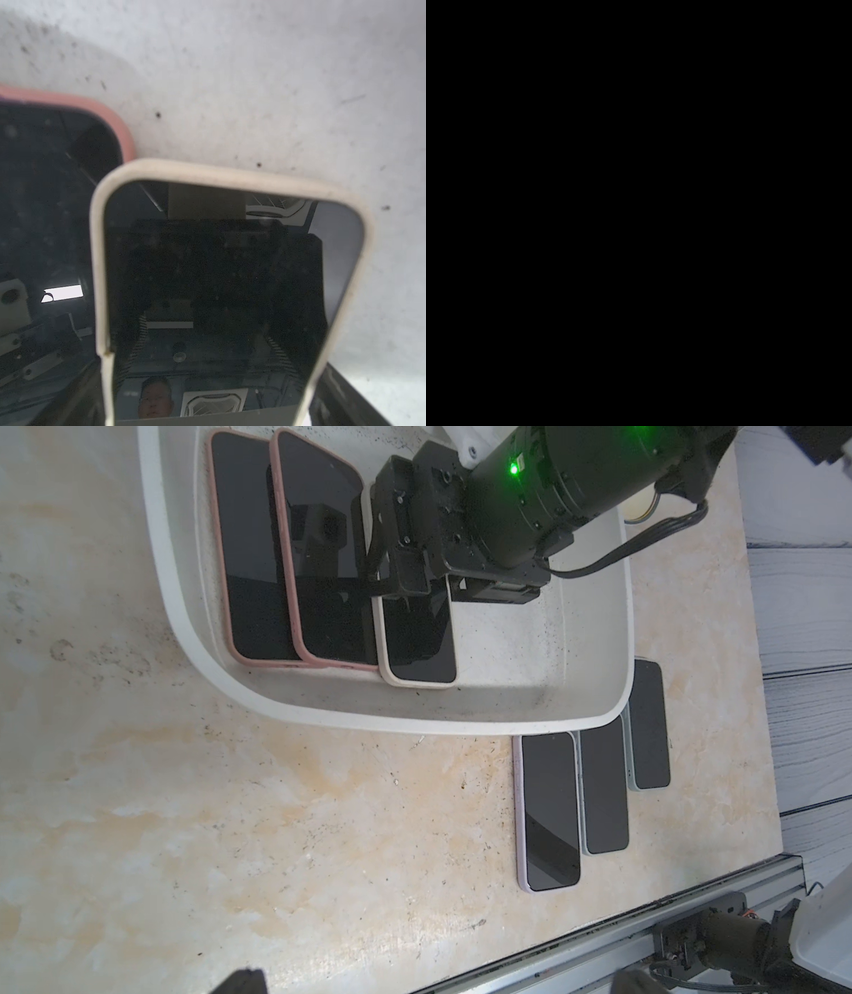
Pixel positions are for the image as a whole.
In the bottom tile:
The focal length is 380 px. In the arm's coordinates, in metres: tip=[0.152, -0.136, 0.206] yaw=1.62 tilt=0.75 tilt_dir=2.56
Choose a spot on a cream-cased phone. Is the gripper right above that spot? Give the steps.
Cream-cased phone: pixel (417, 643)
Spot straight below the gripper: (290, 866)
Offset right in the picture ≈ 0.086 m
Offset up in the picture ≈ 0.158 m
Picture right, in the arm's axes = (cos(yaw), sin(yaw)) = (cos(1.62), sin(1.62)) = (-0.049, 0.999)
Picture up, in the arm's axes = (-sin(yaw), cos(yaw)) = (-0.999, -0.049)
Move = offset right × picture right + offset up × picture up = 0.086 × (-0.049, 0.999) + 0.158 × (-0.999, -0.049) = (-0.162, 0.078) m
Target = tip + move = (0.152, -0.136) + (-0.162, 0.078) = (-0.010, -0.058) m
Distance to move = √((-0.162)² + 0.078²) = 0.180 m
Lined up (within 0.02 m)? 0.180 ≥ 0.02, so no
